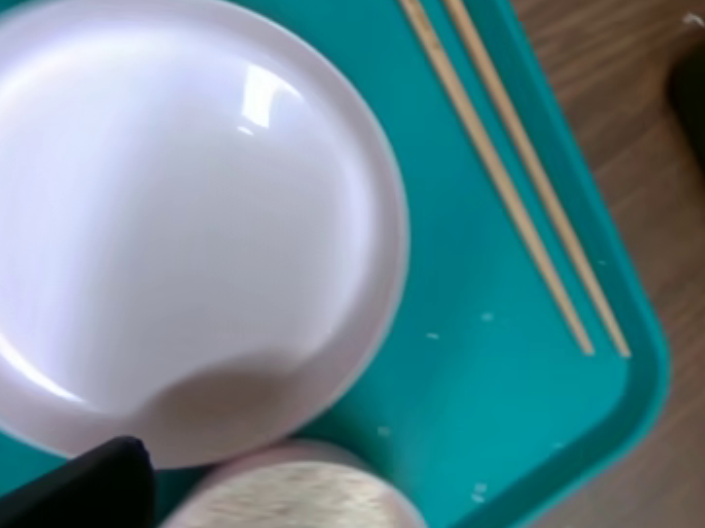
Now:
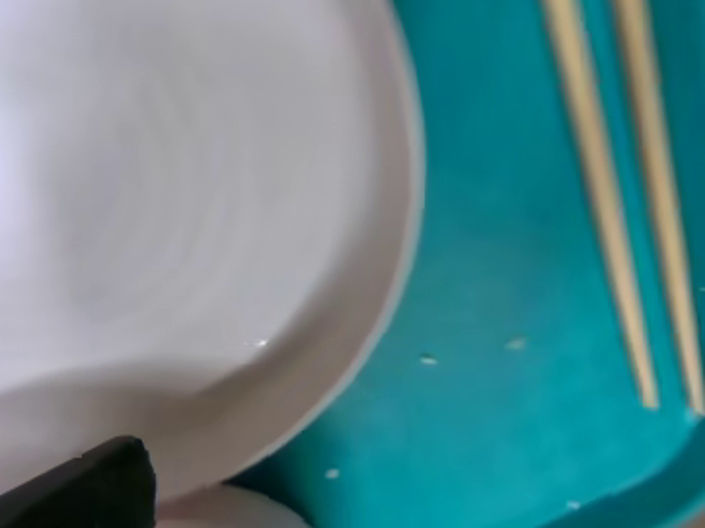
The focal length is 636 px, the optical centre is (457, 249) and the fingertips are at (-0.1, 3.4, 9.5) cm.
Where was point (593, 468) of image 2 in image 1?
[564, 413]
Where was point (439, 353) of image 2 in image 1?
[438, 330]
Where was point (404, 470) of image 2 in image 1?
[431, 424]
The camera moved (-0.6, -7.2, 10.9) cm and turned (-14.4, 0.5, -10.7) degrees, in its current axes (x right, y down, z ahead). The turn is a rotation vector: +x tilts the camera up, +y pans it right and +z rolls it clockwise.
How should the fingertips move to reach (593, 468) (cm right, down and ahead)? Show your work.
Match in image 1: (564, 413)
Lens distortion: small
Without the rotation = (564, 413) rotated by (14.4, -0.5, 10.7) degrees = (538, 266)
Parallax in y = 266 - 468 = -202 px
Pixels from centre = 266 - 249 = 17 px
Depth = (focal length × move down - pixels from centre × move ahead) / parallax = (636 × (-7.2) - 17 × 10.9) / (-202) = (-4579.2 - 185.3) / (-202) = -4764.5 / (-202) = 23.6 cm
Right of the camera = (x - centre x) × depth / focal length = (593 - 457) × 23.6 / 636 = 5.0 cm
Down from the camera = (y - centre y) × depth / focal length = (468 - 249) × 23.6 / 636 = 8.1 cm
Offset = (right, down, depth) - fingertips = (5.0, 8.1, 23.6) - (-0.1, 3.4, 9.5) = (5.1, 4.7, 14.1) cm
Would closing now pinch that exact spot? no
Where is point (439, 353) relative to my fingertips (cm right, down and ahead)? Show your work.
Match in image 1: (438, 330)
Lens distortion: small
Without the rotation = (438, 330) rotated by (14.4, -0.5, 10.7) degrees = (433, 165)
Parallax in y = 165 - 353 = -188 px
Pixels from centre = 165 - 249 = -84 px
Depth = (focal length × move down - pixels from centre × move ahead) / parallax = (636 × (-7.2) - (-84) × 10.9) / (-188) = (-4579.2 - (-915.6)) / (-188) = -3663.6 / (-188) = 19.5 cm
Right of the camera = (x - centre x) × depth / focal length = (439 - 457) × 19.5 / 636 = -0.6 cm
Down from the camera = (y - centre y) × depth / focal length = (353 - 249) × 19.5 / 636 = 3.2 cm
Offset = (right, down, depth) - fingertips = (-0.6, 3.2, 19.5) - (-0.1, 3.4, 9.5) = (-0.5, -0.2, 10.0) cm
Would closing now pinch that exact spot? no
